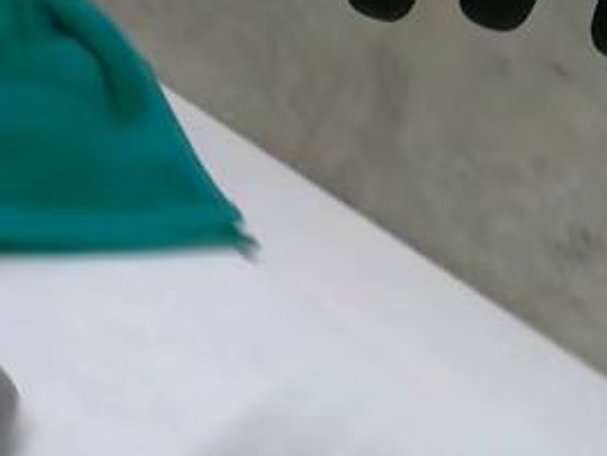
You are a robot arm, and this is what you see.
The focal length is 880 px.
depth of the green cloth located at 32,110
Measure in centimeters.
47.4 cm or so.
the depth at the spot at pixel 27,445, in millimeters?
331 mm.
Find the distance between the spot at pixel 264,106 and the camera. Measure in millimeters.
Somewhere near 732 mm.
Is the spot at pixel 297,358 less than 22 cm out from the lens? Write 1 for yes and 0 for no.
0
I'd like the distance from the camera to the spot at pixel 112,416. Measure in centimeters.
Roughly 36.8 cm from the viewpoint.
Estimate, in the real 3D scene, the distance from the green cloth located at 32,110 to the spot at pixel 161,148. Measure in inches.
3.7 in
